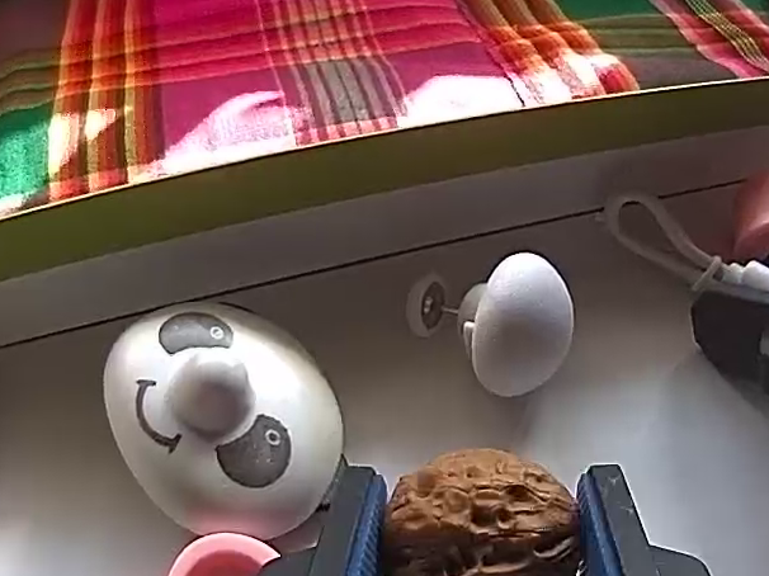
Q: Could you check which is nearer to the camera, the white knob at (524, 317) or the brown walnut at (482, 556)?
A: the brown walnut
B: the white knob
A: A: the brown walnut
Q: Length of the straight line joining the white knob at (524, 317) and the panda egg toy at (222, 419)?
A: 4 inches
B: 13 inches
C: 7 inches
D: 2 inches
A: D: 2 inches
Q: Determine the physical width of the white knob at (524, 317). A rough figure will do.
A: 1 inch
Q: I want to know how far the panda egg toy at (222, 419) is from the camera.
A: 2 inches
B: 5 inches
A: B: 5 inches
